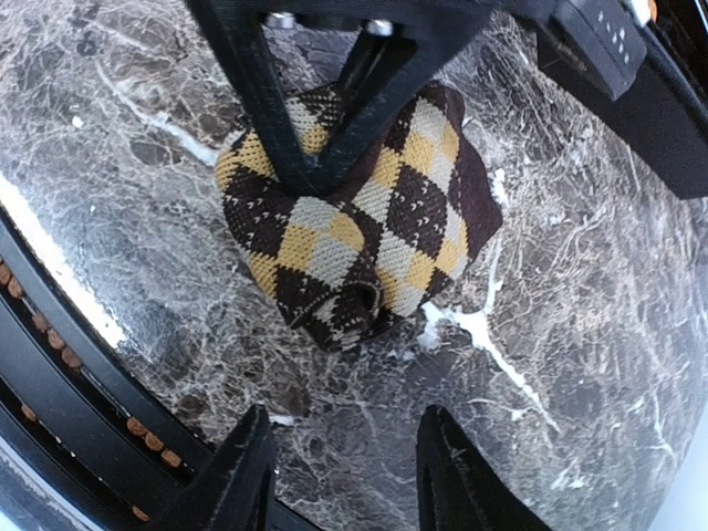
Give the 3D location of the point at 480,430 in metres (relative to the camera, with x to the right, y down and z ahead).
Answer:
(0.066, 0.081, 0.164)

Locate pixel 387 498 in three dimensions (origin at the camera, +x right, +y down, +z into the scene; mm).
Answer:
(19, 103, 145)

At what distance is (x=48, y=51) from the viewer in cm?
10.2

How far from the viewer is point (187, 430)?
0.118m

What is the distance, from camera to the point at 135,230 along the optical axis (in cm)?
11.6

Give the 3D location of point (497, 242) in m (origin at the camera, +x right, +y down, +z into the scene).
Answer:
(0.073, -0.010, 0.171)

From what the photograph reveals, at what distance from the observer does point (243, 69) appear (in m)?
0.074

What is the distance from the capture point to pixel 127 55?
0.377 ft

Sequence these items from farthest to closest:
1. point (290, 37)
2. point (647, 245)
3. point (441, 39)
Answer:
point (647, 245), point (290, 37), point (441, 39)

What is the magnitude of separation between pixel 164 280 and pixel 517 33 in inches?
9.35

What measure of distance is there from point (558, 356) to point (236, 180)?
0.615 ft

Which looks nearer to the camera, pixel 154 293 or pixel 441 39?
pixel 441 39

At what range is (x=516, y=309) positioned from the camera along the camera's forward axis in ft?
0.570

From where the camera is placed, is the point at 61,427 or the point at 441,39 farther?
the point at 61,427

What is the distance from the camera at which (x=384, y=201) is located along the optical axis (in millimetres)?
130

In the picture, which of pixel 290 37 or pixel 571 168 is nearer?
pixel 290 37

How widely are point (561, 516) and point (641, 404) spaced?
117 mm

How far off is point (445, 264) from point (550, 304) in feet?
0.289

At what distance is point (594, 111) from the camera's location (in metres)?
0.212

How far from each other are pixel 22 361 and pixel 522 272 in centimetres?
22.0

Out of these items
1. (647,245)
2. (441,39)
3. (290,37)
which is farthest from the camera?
(647,245)

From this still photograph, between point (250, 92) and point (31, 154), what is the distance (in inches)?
3.69

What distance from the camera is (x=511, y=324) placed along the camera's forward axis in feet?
0.565
